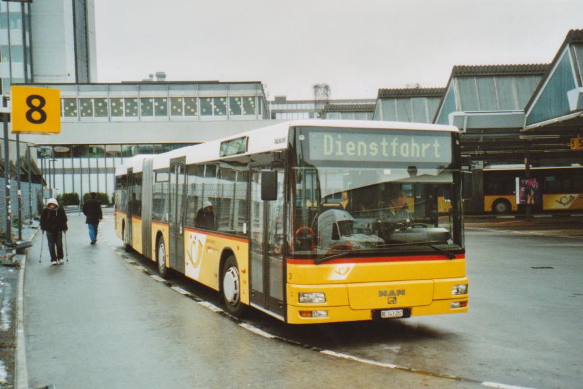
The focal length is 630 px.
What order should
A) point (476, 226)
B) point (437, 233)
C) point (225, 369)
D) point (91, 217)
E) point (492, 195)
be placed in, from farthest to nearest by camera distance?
1. point (492, 195)
2. point (476, 226)
3. point (91, 217)
4. point (437, 233)
5. point (225, 369)

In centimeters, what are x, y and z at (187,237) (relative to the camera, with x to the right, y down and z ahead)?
(-196, 81, 1193)

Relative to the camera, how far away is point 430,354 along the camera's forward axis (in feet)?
23.4

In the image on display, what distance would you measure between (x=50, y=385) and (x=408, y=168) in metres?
4.58

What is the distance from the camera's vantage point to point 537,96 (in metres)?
23.0

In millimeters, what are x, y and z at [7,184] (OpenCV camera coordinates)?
(-7664, -282, 17078)

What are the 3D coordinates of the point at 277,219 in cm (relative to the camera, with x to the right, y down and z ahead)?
(-17, 31, 768)

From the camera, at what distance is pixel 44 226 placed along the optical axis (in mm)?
15938

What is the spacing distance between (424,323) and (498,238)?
16044mm

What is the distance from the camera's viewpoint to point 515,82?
92.7ft

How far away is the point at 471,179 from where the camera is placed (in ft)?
26.0

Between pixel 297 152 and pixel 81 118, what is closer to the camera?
pixel 297 152

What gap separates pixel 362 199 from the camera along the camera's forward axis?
24.2 ft

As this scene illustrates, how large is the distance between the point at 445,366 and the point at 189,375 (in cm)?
263

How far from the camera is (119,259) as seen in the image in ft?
58.2

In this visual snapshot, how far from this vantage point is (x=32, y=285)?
42.0 feet

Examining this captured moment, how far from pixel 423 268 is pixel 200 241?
15.4 ft

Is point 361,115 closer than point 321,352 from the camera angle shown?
No

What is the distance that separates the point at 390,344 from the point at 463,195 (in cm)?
205

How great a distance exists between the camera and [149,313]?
9.79 m

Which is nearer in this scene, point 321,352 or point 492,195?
point 321,352

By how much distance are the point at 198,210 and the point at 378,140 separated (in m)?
4.66

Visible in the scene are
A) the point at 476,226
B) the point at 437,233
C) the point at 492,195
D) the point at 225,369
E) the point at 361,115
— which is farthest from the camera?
the point at 361,115
